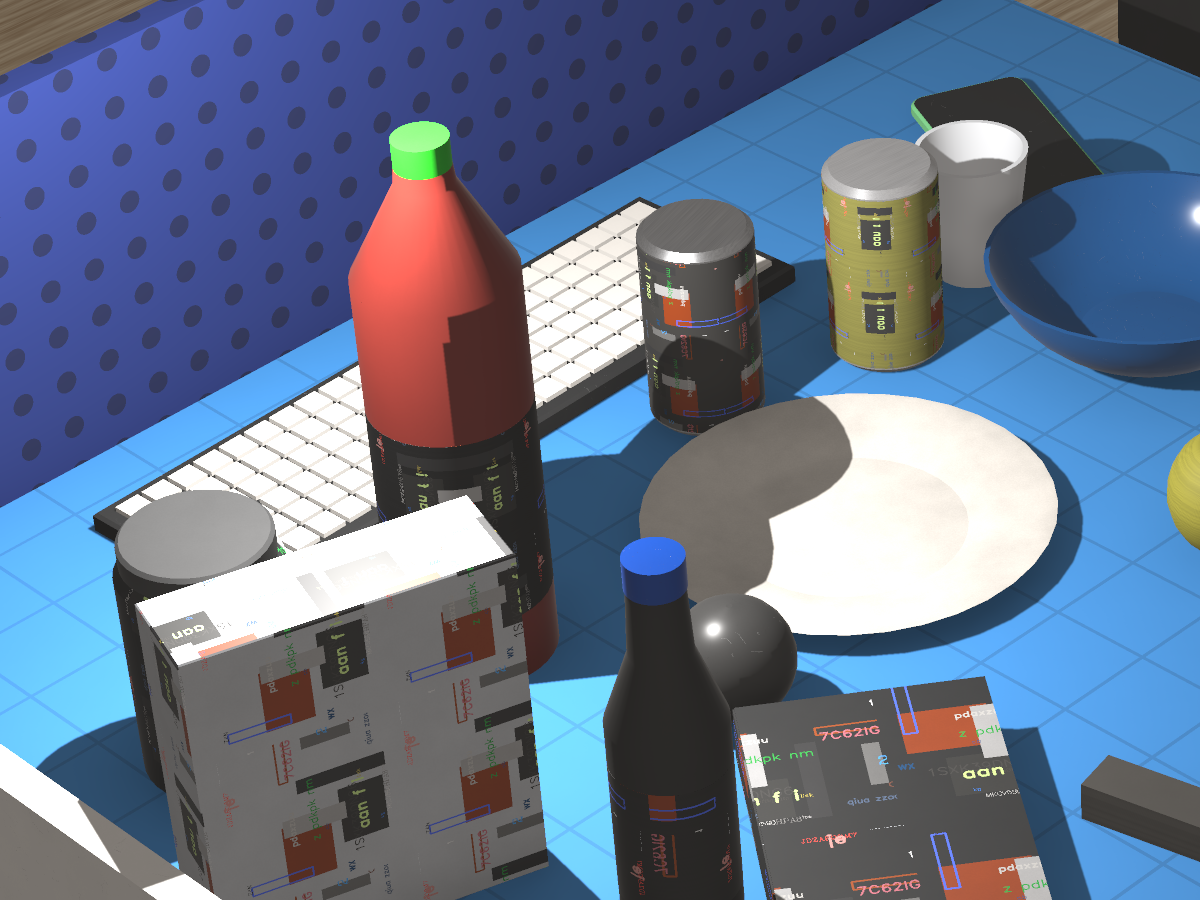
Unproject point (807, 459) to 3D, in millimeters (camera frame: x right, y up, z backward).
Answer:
(116, -5, -2452)

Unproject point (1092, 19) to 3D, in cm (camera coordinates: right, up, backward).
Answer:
(48.3, 42.2, -430.4)

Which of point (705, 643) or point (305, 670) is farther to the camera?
point (705, 643)

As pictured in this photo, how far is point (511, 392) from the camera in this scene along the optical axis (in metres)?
2.22

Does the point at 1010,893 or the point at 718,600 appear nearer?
the point at 1010,893

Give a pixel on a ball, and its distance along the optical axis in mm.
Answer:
(745, 648), 2226 mm

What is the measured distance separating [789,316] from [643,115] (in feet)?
0.71

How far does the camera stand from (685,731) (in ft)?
6.64

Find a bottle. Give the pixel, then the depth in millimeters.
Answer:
[669,744], 2025 millimeters

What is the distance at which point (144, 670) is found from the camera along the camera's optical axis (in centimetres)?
220.3

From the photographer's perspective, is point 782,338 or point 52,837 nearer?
point 52,837

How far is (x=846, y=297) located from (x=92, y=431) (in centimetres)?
43.8

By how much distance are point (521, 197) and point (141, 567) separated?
0.59 meters

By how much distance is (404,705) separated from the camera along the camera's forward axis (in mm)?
2092

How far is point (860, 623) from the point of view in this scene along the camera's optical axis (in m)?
2.31

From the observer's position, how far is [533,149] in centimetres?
268.1

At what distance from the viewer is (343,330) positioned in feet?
8.56

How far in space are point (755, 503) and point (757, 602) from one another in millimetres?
182

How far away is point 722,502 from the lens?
7.942ft
